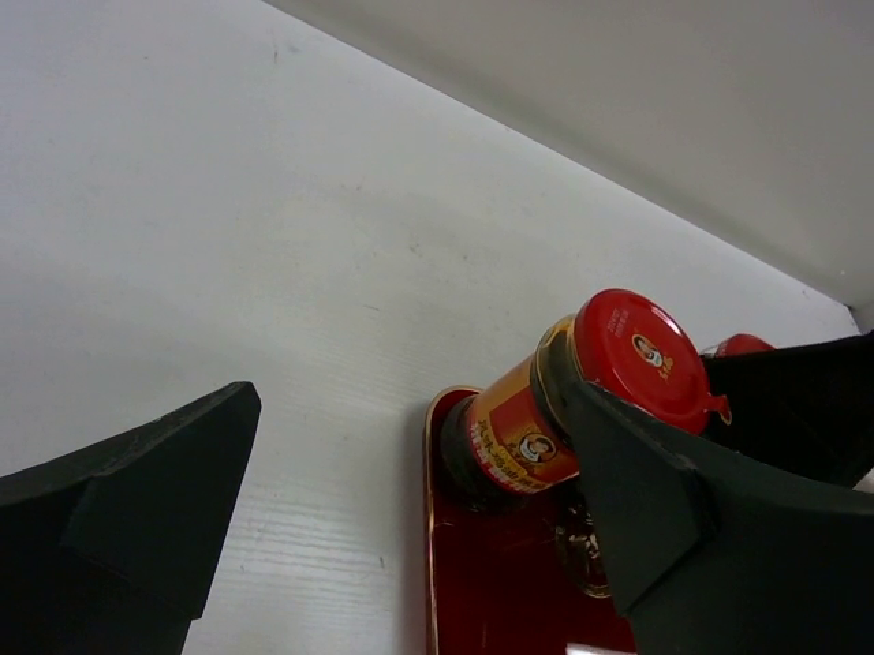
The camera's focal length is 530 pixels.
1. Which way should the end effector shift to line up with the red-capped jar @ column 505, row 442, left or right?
Confirmed: right.
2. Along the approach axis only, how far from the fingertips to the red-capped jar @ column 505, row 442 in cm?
Still 3.3 cm.
